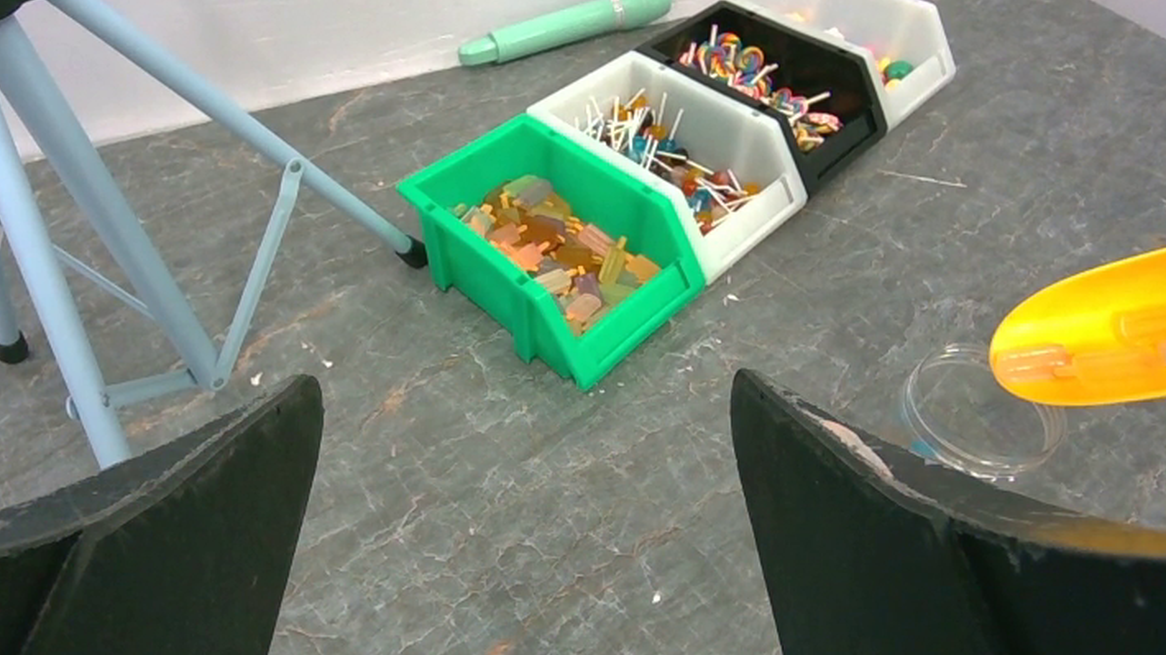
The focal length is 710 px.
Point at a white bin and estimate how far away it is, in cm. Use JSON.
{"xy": [731, 137], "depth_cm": 53.9}
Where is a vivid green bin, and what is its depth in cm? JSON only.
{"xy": [523, 148], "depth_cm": 52.7}
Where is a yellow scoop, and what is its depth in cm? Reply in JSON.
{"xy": [1107, 342], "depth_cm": 29.5}
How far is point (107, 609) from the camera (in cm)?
7.3
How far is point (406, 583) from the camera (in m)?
0.383
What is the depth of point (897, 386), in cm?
45.4
